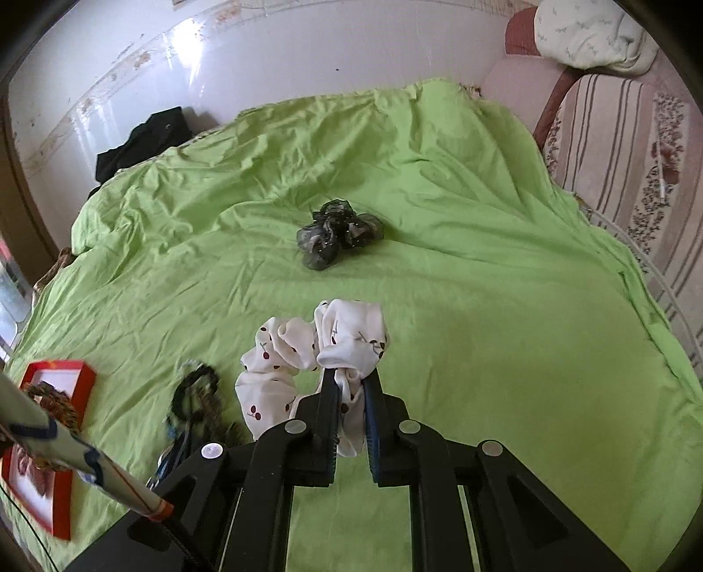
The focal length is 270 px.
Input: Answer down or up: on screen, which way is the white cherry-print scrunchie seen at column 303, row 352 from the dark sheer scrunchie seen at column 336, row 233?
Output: Down.
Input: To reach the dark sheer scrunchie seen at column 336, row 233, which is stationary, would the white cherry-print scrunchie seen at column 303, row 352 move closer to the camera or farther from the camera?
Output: Farther.
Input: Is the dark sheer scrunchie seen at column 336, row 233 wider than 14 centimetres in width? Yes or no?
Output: No.
